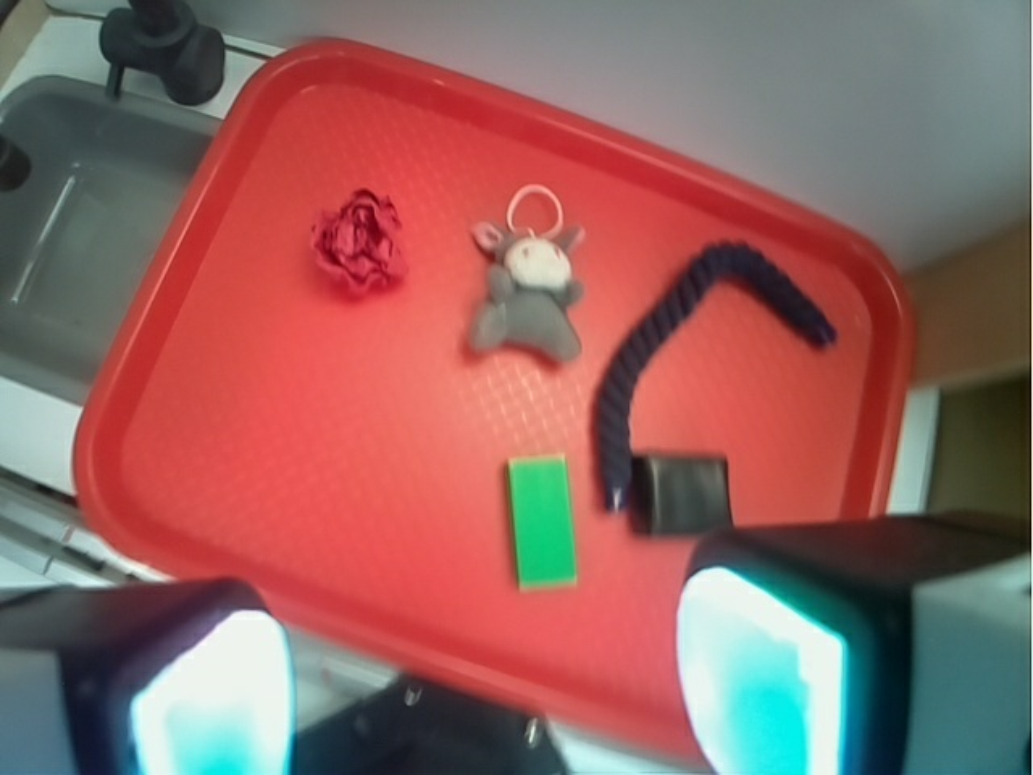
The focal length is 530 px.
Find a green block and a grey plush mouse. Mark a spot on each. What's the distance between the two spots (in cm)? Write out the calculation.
Green block: pixel (539, 485), depth ≈ 26.6 cm
Grey plush mouse: pixel (533, 286), depth ≈ 26.0 cm
Difference in the image plane ≈ 9.8 cm
Depth difference = 26.6 − 26.0 = 0.6 cm
Total distance = √(difference in the image plane² + depth difference²) = √(9.8² + 0.6²) = 9.8 cm
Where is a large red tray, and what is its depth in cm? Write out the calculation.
Position in the image: (292, 436)
Edges: (402, 664), (615, 131)
Size in the image = √((615 − 402)² + (664 − 131)²) = 574 px
Physical size ≈ 30.4 cm
Depth = focal length × physical size / size in the image = 530 × 30.4 / 574 = 28.1 cm
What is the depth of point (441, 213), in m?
0.30
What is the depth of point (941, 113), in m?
0.22
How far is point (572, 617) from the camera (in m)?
0.27
